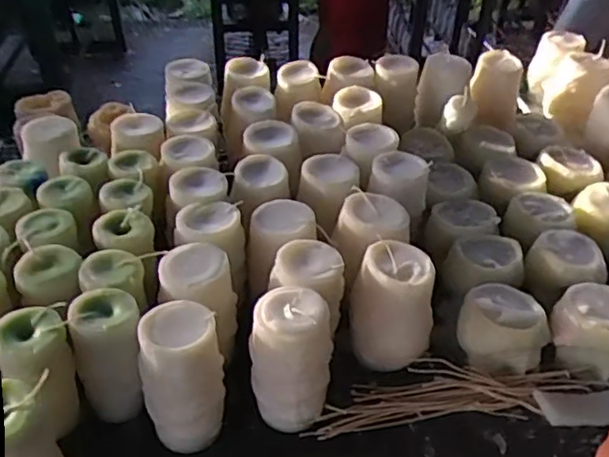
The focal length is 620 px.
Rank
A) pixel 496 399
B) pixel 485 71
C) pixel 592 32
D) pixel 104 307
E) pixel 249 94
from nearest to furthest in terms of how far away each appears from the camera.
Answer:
pixel 104 307, pixel 496 399, pixel 249 94, pixel 485 71, pixel 592 32

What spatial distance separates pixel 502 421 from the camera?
0.526 metres

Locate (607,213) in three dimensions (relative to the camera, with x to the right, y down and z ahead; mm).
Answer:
(324, -16, 659)

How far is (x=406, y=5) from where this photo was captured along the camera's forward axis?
2.362 metres

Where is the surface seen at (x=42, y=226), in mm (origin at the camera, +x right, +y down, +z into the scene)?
(-232, -2, 547)

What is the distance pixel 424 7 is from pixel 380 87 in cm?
180.8

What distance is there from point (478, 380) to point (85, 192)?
0.404 metres

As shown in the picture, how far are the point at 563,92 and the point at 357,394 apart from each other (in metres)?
0.569

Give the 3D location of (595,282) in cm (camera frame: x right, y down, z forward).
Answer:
(27.6, 5.1, 58.4)

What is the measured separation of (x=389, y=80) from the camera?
0.819 metres

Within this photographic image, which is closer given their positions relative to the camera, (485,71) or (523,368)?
(523,368)

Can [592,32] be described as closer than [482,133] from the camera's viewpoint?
No

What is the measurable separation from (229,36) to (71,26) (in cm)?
80.6

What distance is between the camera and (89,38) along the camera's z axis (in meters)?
2.701

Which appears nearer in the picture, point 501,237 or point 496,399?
point 496,399

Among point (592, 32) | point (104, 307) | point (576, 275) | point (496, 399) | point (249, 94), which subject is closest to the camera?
point (104, 307)

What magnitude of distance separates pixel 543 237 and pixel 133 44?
249.1cm

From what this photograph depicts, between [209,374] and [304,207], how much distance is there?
0.678 ft

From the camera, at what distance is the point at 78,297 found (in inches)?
19.02

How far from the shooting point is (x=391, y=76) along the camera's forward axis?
2.670ft

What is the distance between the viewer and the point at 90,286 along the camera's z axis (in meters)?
0.499

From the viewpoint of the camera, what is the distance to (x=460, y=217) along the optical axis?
2.155ft

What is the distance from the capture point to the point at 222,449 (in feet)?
1.650
